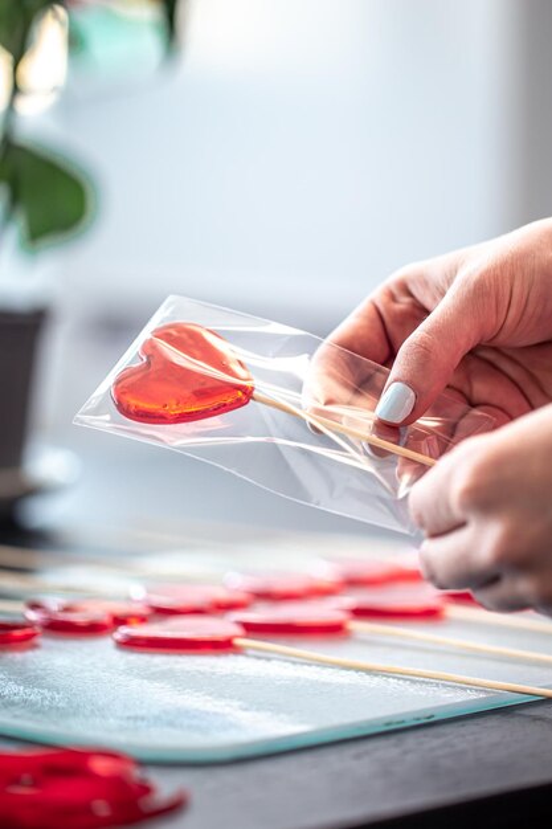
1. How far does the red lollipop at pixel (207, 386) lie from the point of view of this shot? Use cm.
80.6 cm.
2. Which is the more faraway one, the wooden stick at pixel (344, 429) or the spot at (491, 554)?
The wooden stick at pixel (344, 429).
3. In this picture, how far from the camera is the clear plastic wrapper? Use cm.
84.2 cm.
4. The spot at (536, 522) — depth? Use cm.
66.9 cm.
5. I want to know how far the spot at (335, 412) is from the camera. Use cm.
83.5 cm.
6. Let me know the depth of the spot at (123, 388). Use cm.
80.5 cm.
